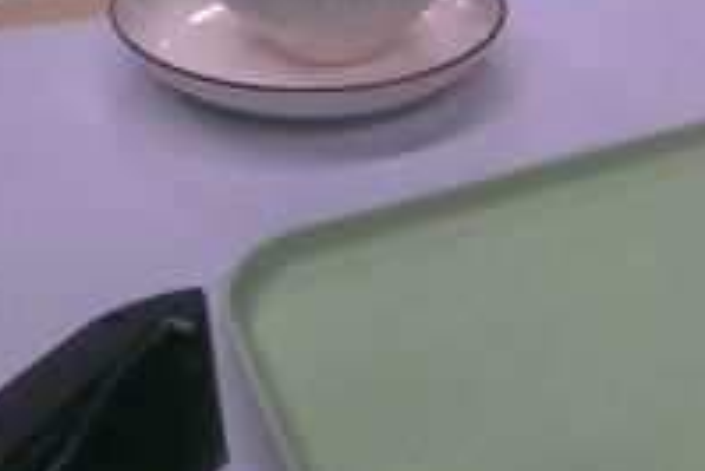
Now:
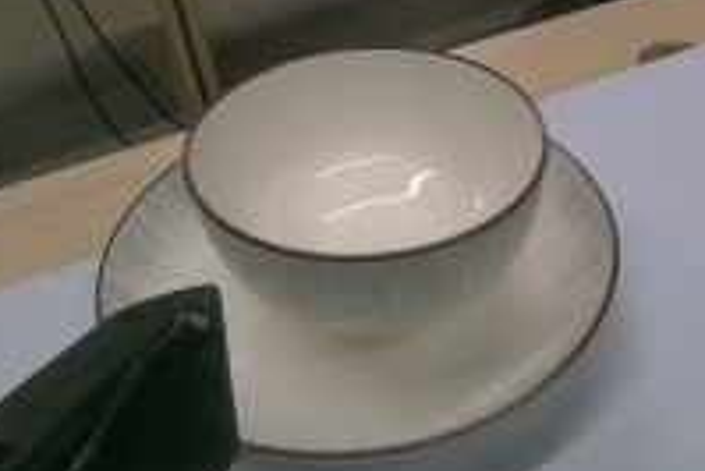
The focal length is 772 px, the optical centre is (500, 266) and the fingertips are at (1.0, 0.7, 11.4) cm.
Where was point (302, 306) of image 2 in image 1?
[261, 0]
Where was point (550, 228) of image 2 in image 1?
out of view
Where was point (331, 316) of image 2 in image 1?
[281, 15]
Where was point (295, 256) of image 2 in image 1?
out of view
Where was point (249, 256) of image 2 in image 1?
out of view
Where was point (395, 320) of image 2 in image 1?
[327, 24]
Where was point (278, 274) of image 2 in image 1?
out of view
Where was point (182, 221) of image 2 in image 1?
out of view
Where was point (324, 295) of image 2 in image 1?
out of view
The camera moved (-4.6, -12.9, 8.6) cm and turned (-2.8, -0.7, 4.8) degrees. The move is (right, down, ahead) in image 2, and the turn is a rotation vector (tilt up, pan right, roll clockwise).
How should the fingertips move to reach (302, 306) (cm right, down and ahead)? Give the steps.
Match in image 1: (261, 0)
Lens distortion: small
Without the rotation = (261, 0) rotated by (2.8, 0.7, -4.8) degrees = (244, -21)
Shift in y = -21 - 306 = -327 px
Pixels from centre = -21 - 266 = -287 px
Depth = (focal length · move down - pixels from centre · move ahead) / shift = (772 · (-12.9) - (-287) · 8.6) / (-327) = (-9958.8 - (-2468.2)) / (-327) = -7490.6 / (-327) = 22.9 cm
Right of the camera = (x - centre x) · depth / focal length = (302 - 500) · 22.9 / 772 = -5.9 cm
Down from the camera = (y - centre y) · depth / focal length = (306 - 266) · 22.9 / 772 = 1.2 cm
From the fingertips = (right, down, depth) - fingertips = (-5.9, 1.2, 22.9) - (1.0, 0.7, 11.4) = (-6.9, 0.5, 11.5) cm
Is that point where the fingertips would close? no
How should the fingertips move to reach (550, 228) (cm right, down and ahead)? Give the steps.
Match in image 1: out of view, so can't triangulate
Depth by eye ≈ 30.2 cm
Right of the camera = (x - centre x) · depth / focal length = (550 - 500) · 30.2 / 772 = 2.0 cm
Down from the camera = (y - centre y) · depth / focal length = (228 - 266) · 30.2 / 772 = -1.5 cm
From the fingertips = (right, down, depth) - fingertips = (2.0, -1.5, 30.2) - (1.0, 0.7, 11.4) = (1.0, -2.2, 18.8) cm
Is that point where the fingertips would close? no
